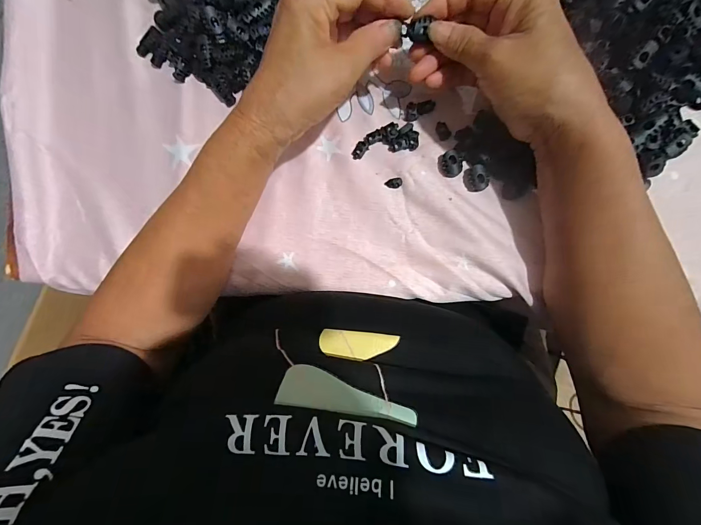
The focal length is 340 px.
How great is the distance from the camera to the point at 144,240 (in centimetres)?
25.8

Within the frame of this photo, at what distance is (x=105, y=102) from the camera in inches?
13.27

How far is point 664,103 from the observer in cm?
26.8

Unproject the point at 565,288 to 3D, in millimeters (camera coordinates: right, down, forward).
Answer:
(163, 20, 258)

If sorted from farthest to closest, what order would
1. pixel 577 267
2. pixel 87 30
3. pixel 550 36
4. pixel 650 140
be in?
pixel 87 30
pixel 650 140
pixel 577 267
pixel 550 36

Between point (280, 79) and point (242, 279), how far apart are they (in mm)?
173

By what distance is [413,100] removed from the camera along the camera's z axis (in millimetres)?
307

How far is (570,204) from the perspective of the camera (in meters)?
0.237

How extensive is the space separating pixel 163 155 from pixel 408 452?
0.334m

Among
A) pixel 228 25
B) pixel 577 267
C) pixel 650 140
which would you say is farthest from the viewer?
pixel 228 25

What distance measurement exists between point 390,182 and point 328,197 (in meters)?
0.058

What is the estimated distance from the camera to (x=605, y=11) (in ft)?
0.885

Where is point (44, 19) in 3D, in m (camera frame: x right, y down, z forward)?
(-0.307, -0.244, 0.342)

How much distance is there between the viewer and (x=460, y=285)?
29.6 centimetres

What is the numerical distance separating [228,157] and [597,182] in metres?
0.247

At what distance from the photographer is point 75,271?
344 millimetres

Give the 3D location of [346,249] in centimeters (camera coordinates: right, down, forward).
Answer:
(-0.4, -1.2, 30.8)

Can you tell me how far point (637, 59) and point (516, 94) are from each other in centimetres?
12.7

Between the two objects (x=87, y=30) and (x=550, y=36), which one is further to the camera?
(x=87, y=30)

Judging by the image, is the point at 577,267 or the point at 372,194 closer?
the point at 577,267

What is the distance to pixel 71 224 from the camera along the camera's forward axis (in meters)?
0.340

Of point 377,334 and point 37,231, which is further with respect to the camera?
point 37,231

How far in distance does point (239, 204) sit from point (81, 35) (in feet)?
0.884
